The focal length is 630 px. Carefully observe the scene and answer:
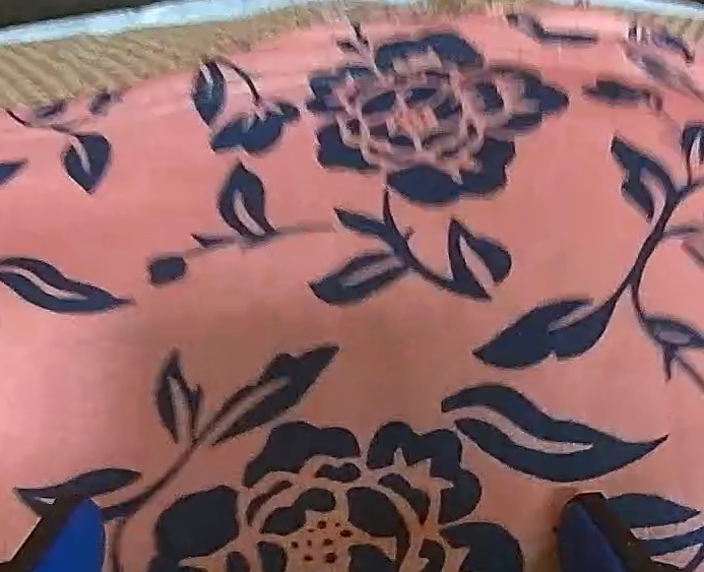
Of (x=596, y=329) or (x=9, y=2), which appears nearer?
(x=596, y=329)

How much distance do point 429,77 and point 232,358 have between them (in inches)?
4.55

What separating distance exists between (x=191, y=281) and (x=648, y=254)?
12.4cm

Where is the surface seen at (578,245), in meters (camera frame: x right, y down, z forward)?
(0.060, -0.011, 0.158)

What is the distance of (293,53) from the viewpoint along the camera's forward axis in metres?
0.218

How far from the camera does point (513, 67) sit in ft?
0.662

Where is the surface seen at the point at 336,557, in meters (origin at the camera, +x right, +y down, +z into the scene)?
(-0.003, 0.056, 0.121)

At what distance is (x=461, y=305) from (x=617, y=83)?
11.1cm

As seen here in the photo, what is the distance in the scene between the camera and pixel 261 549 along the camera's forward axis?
0.402 feet

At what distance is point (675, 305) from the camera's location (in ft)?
0.482

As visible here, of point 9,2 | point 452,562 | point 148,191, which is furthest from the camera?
point 9,2

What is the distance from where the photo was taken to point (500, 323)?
0.488 feet

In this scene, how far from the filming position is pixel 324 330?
6.02 inches

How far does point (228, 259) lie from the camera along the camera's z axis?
0.550 ft

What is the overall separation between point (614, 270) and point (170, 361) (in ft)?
0.379

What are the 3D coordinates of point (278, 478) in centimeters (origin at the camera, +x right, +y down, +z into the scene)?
(-1.6, 4.2, 13.2)

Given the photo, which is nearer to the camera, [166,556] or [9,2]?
[166,556]

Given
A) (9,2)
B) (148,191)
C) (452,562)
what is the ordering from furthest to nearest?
(9,2) > (148,191) > (452,562)

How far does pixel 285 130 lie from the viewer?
19.6 centimetres

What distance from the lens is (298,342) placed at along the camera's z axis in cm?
15.2

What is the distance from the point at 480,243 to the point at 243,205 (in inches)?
2.69

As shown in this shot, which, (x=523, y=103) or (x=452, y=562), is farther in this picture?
(x=523, y=103)

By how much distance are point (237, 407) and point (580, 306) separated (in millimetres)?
87
